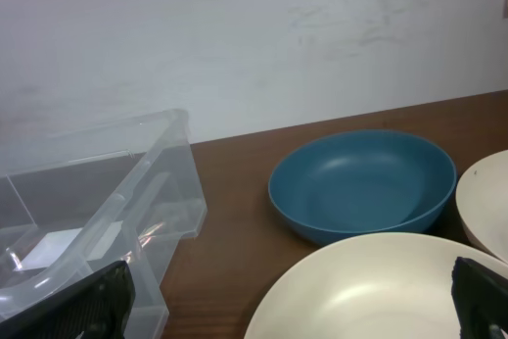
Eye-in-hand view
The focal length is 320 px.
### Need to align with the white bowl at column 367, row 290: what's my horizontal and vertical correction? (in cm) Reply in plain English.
Just 6.9 cm to the right and 13.9 cm down.

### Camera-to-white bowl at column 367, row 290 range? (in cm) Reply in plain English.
Close to 26.8 cm.

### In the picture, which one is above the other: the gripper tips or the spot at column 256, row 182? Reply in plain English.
In the picture, the spot at column 256, row 182 is above the gripper tips.

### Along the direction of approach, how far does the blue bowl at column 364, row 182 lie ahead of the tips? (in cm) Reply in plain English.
29.3 cm along the approach axis.

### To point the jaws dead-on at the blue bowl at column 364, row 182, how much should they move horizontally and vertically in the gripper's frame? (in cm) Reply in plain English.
The in-plane displacement from the gripper axis to the blue bowl at column 364, row 182 amounts to 10.1 cm to the right and 12.5 cm down.

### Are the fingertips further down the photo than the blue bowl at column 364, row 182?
Yes.

